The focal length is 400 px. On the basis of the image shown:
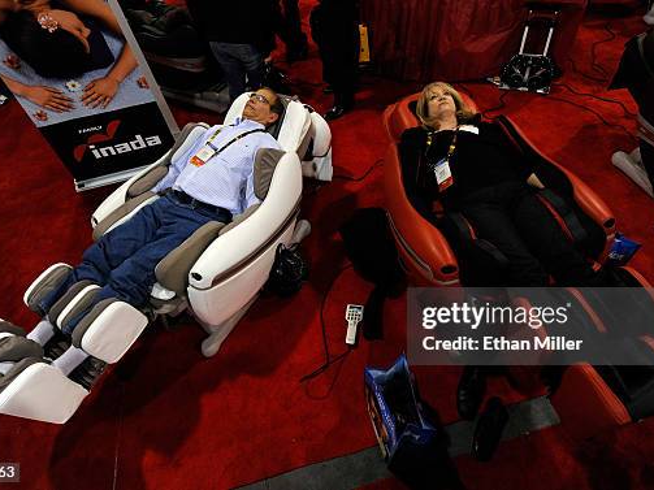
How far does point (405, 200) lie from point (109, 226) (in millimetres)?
1424

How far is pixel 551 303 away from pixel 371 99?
2.56m

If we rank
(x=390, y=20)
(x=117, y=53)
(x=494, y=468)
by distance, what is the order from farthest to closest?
(x=390, y=20), (x=117, y=53), (x=494, y=468)

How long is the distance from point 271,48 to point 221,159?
137cm

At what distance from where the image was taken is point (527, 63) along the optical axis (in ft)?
11.0

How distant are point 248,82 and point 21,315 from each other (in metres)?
2.16

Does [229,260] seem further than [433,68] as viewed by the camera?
No

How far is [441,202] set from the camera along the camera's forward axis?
214cm

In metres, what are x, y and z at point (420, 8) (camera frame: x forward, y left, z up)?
(3.24, -0.76, 1.92)

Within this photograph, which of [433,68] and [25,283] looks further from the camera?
[433,68]

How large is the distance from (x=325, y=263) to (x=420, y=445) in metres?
1.22

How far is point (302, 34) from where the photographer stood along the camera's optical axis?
4061 mm

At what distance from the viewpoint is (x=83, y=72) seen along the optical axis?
2510mm

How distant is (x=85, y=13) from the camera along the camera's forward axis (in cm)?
229

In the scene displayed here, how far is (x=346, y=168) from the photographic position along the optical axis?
3023 mm

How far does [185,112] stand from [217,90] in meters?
0.43

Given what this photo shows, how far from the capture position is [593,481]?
1588 millimetres

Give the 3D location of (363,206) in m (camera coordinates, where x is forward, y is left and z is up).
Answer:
(2.76, -0.25, 0.27)

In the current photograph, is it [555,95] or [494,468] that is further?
[555,95]

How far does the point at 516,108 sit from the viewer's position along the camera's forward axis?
3.34m

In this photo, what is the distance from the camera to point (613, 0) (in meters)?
4.20

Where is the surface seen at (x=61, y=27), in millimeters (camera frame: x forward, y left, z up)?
(2255, 1467, 1203)

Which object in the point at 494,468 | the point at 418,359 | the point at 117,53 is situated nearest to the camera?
the point at 494,468
